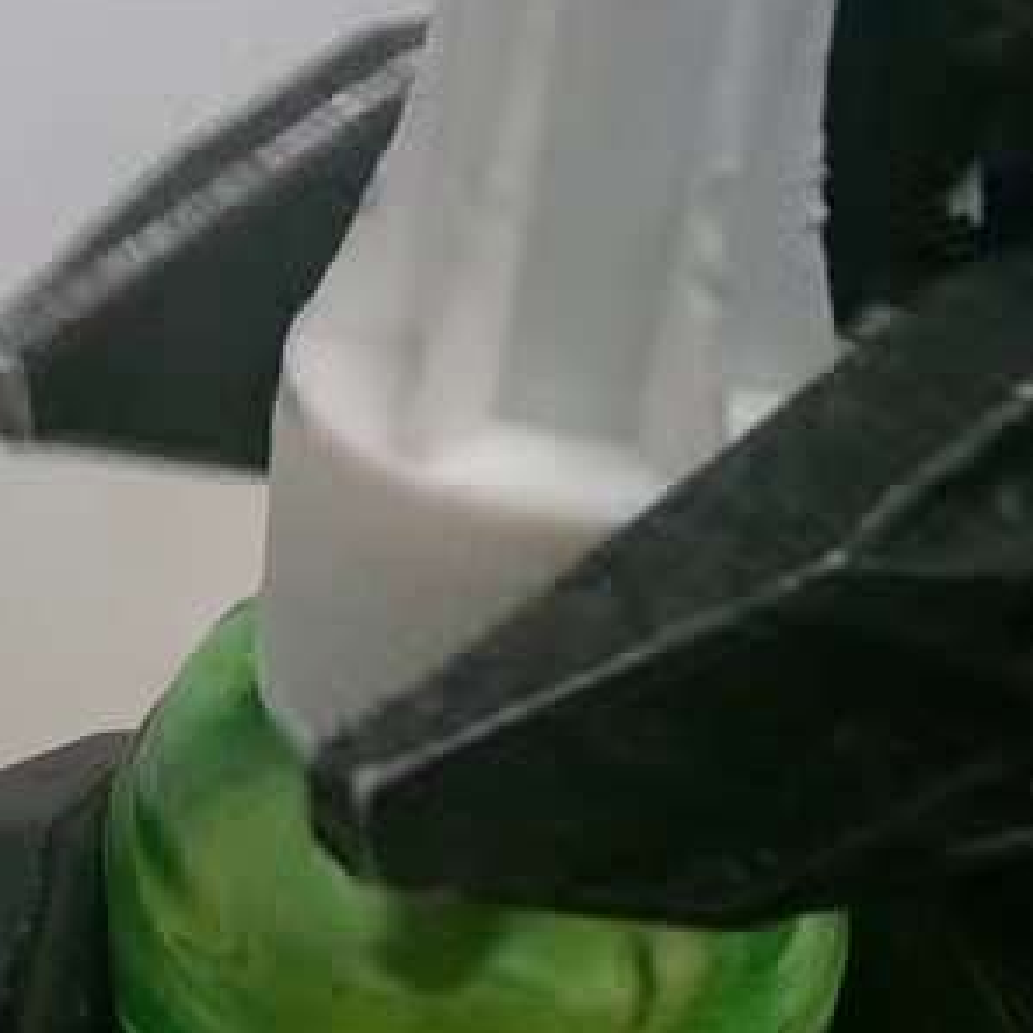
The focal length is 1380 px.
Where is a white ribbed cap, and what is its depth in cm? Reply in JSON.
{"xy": [577, 287], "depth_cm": 5.8}
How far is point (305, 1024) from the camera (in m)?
0.066
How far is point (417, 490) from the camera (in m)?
0.061
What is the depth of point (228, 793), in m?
0.068
